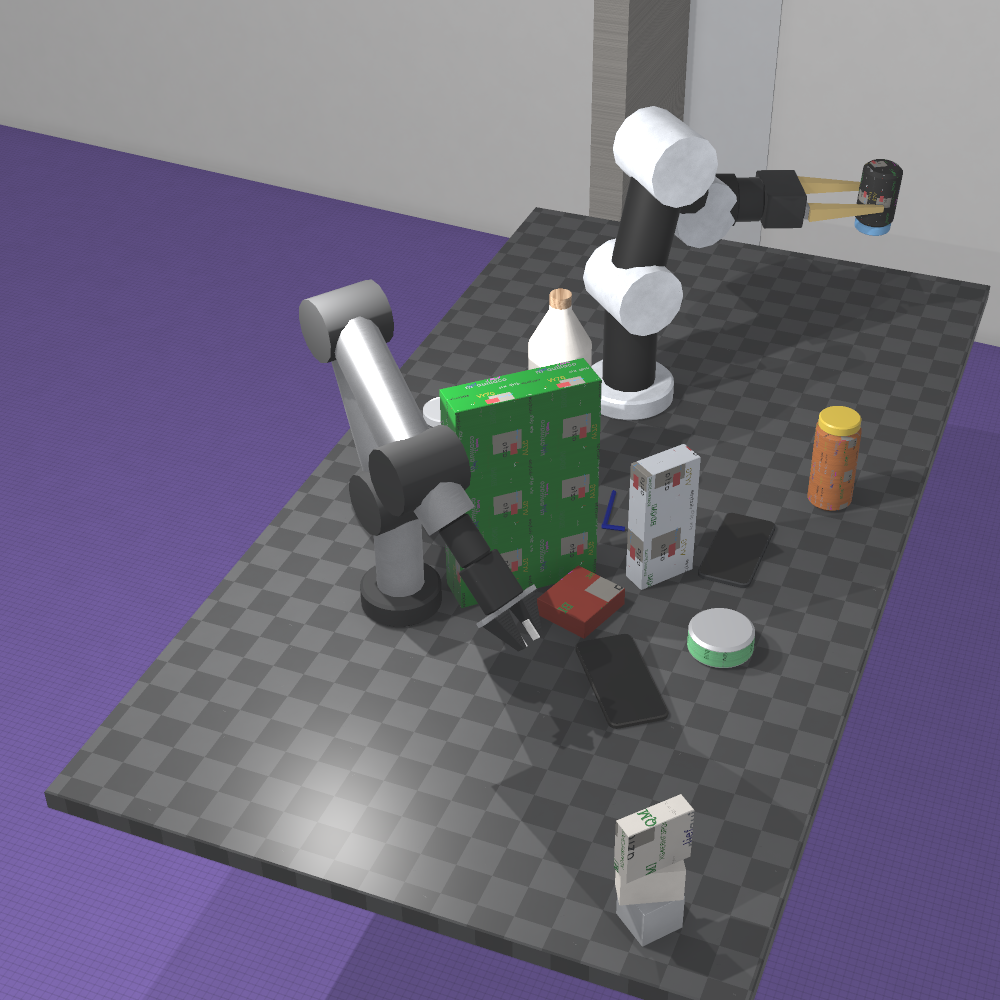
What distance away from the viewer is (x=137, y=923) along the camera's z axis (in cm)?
287.2

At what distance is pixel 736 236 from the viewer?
452.3 centimetres

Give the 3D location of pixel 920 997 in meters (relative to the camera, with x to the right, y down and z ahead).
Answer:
(0.693, 0.819, 2.732)

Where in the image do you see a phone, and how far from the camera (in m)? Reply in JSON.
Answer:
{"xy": [621, 681], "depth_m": 2.079}

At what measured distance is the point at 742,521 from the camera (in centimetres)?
234.1

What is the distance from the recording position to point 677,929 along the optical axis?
1778 millimetres

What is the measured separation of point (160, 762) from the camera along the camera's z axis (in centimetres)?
198.7

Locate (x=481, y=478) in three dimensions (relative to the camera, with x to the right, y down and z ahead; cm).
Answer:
(-2.3, -2.7, 209.5)

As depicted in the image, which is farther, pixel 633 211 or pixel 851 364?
pixel 851 364

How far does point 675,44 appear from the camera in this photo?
415.5 cm

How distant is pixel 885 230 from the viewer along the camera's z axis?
2623 millimetres

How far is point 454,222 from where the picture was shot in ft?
16.209

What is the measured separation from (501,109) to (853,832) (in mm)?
2442

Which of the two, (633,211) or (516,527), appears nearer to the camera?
(516,527)

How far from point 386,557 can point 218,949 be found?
1.030m

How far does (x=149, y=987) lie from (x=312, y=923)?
0.291 m

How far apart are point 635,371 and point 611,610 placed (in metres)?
0.496
